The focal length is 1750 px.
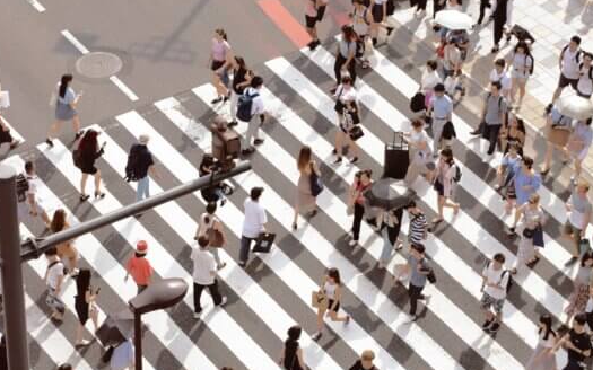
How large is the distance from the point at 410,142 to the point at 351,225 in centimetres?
170

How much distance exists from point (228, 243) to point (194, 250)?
1703 millimetres

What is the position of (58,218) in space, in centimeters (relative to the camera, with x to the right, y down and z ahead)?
(-351, 49, 2569)

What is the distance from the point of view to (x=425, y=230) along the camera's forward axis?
26.8 meters

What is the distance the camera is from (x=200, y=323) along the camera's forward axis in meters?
26.4

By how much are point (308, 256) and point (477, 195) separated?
3.23 meters

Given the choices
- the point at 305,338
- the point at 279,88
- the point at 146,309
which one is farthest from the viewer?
the point at 279,88

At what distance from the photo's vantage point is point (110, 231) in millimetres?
28092

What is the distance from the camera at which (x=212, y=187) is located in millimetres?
15335

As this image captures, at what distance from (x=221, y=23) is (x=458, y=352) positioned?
9184 millimetres

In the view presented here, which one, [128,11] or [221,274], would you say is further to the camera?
[128,11]

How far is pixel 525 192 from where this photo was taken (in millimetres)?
27554

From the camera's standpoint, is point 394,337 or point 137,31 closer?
point 394,337

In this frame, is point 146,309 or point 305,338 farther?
point 305,338

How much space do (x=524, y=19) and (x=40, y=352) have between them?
12.3 metres

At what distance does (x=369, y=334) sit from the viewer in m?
26.3

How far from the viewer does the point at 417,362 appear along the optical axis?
84.7ft

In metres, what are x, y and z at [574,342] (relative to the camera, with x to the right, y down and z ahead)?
(3.87, 2.20, 24.64)

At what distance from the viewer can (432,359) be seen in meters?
25.9

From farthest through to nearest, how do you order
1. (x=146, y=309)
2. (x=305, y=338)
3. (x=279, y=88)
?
(x=279, y=88), (x=305, y=338), (x=146, y=309)

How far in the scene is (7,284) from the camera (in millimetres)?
14452

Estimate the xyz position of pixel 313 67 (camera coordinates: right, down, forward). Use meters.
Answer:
(0.30, -2.11, 31.46)

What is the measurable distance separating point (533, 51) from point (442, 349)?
8.25 meters
